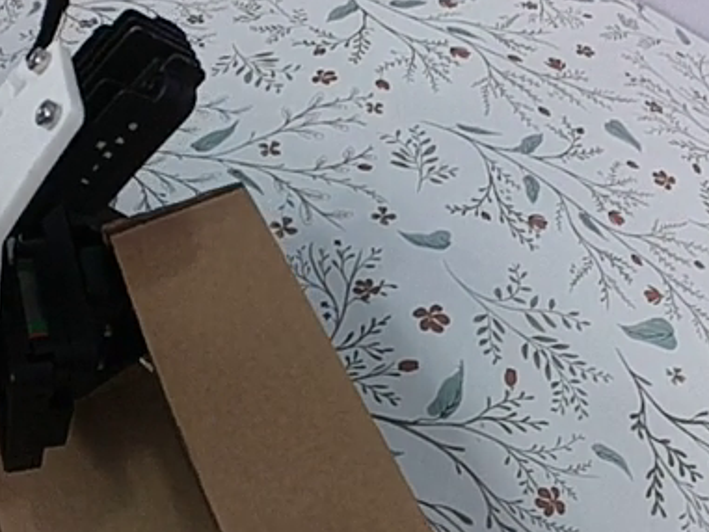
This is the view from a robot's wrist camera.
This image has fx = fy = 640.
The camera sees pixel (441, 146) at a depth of 38.3 cm.
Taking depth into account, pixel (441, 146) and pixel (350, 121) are 5.8 cm apart.
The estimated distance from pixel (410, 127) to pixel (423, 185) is 5.1 cm.
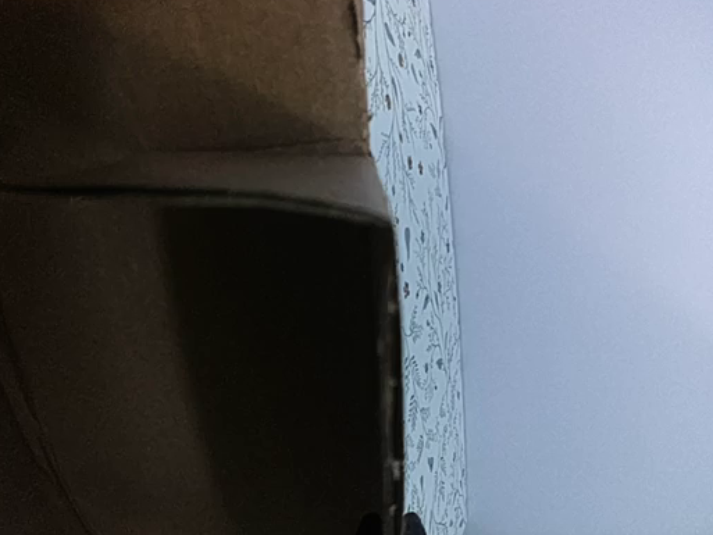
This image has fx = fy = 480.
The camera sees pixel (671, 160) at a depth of 51.0 cm.
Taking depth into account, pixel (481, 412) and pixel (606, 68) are 52.6 cm apart.
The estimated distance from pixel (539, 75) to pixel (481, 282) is 29.5 cm.
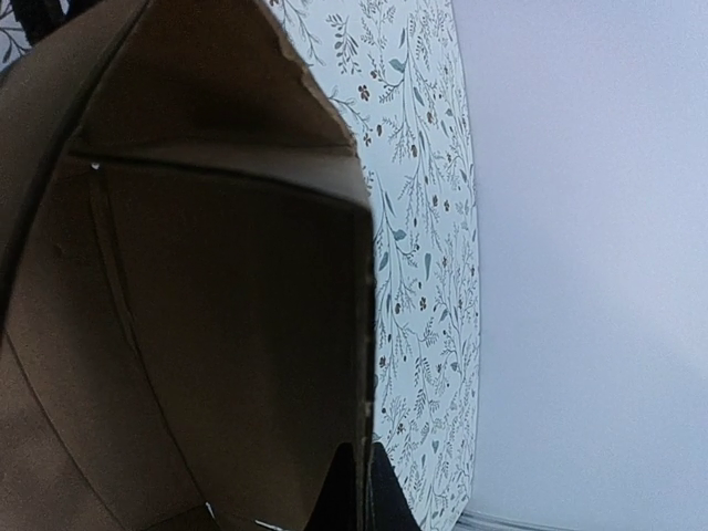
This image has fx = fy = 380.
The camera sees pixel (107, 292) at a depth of 13.5 cm.
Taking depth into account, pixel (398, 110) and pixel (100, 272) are 33.1 cm apart.
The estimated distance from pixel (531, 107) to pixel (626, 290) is 32.3 cm.
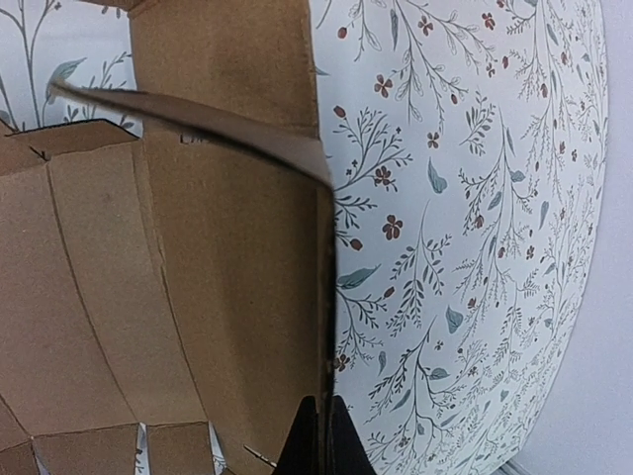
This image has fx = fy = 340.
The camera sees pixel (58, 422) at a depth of 13.8 cm.
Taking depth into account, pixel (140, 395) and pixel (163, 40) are 18.5 cm apart.
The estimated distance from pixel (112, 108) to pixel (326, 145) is 11.7 cm.
